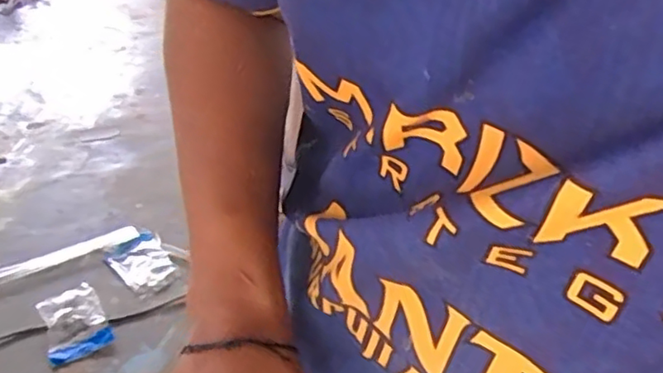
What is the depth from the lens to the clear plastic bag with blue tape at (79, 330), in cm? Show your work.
Opposite edges: (46, 357), (112, 329)
Actual span across the view ≈ 16.7 cm
Apparent span = sqrt((112 - 46)^2 + (357 - 329)^2) = 72 px
Focal length ≈ 600 px
Depth = focal length * actual span / apparent span = 600 * 16.7 / 72 = 139.2 cm
